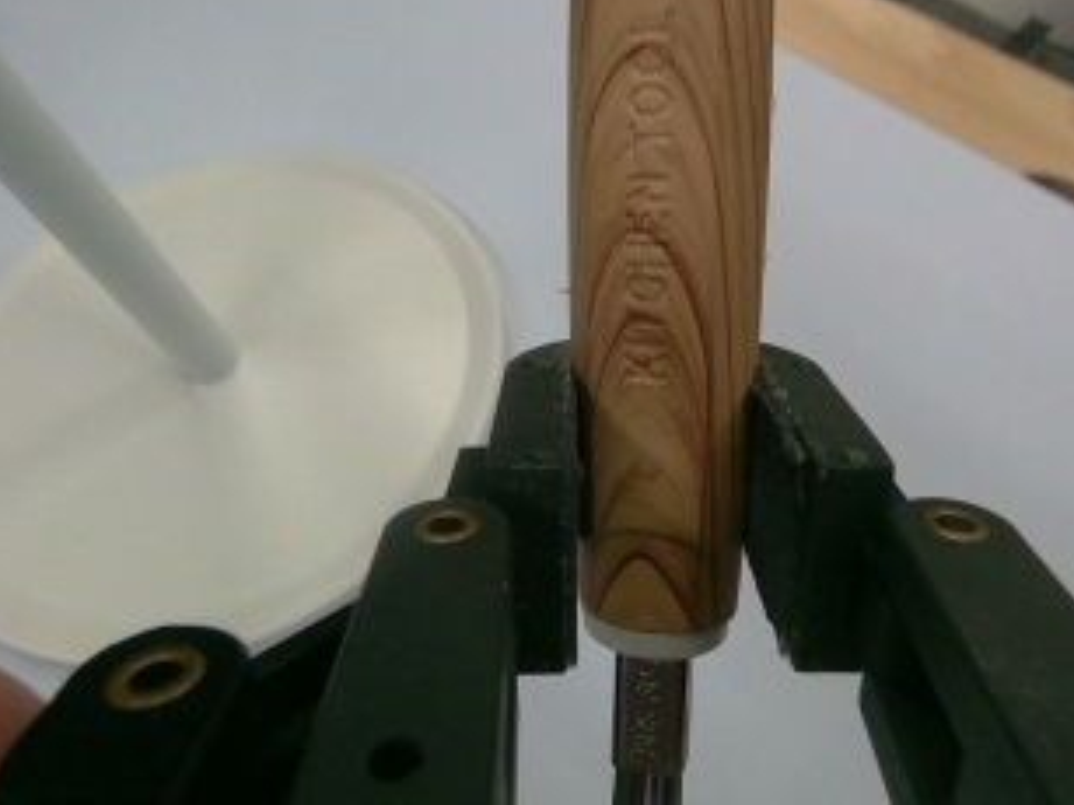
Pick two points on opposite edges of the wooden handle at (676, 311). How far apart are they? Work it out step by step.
Actual span: about 2.2 cm
Endpoints: (571, 311), (760, 311)
Span in pixels = 760 - 571 = 189 px
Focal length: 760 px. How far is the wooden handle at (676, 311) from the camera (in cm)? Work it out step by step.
Distance = focal length * actual span / span in pixels = 760 * 2.2 / 189 = 8.8 cm
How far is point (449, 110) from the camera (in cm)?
34.7
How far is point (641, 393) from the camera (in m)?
0.087
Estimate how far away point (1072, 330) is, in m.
0.270
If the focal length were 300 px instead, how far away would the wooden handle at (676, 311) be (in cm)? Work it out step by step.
Distance = focal length * actual span / span in pixels = 300 * 2.2 / 189 = 3.5 cm
